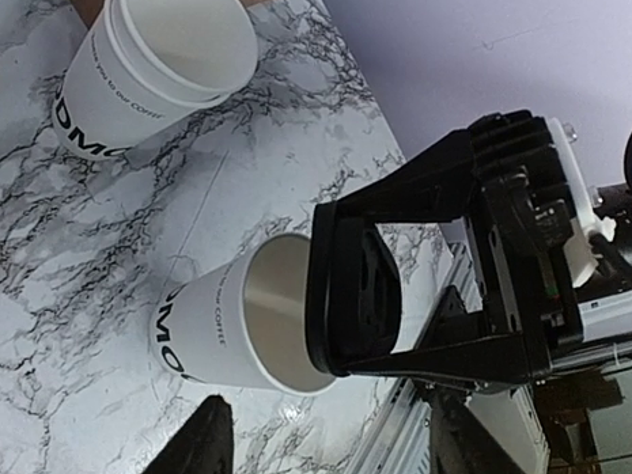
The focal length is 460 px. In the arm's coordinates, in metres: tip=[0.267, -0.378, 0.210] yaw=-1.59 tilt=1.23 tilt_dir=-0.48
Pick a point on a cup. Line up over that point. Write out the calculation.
Cup: pixel (177, 11)
Going straight down, the gripper lands at: (46, 401)
Gap right in the image: about -0.017 m, after correcting for the viewing angle (in raw pixels, the point is right of the landing spot)
Gap up in the image: about 0.208 m
Image right, in the arm's axes = (cos(yaw), sin(yaw)) = (cos(-1.59), sin(-1.59)) = (-0.019, -1.000)
Image up, in the arm's axes = (-sin(yaw), cos(yaw)) = (1.000, -0.019)
Move = gap right * image right + gap up * image up = -0.017 * (-0.019, -1.000) + 0.208 * (1.000, -0.019) = (0.208, 0.013) m
New position = tip + move = (0.267, -0.378) + (0.208, 0.013) = (0.475, -0.365) m
Length of the move = sqrt(0.208^2 + 0.013^2) = 0.208 m
Already lined up (within 0.02 m)? 0.208 >= 0.02, so no
